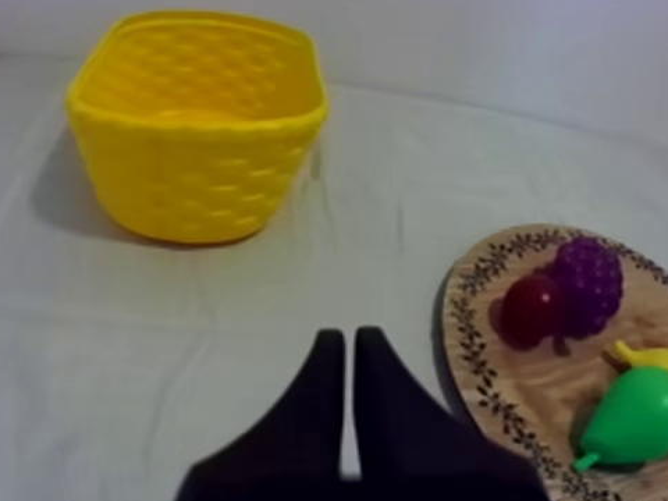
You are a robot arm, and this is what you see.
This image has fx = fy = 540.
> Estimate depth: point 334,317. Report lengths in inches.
15
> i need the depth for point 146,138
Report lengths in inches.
13
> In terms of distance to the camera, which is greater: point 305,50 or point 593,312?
point 305,50
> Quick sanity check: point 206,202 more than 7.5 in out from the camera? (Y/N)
Y
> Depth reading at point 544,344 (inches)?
16
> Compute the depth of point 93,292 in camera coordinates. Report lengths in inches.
14
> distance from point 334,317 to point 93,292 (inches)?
7
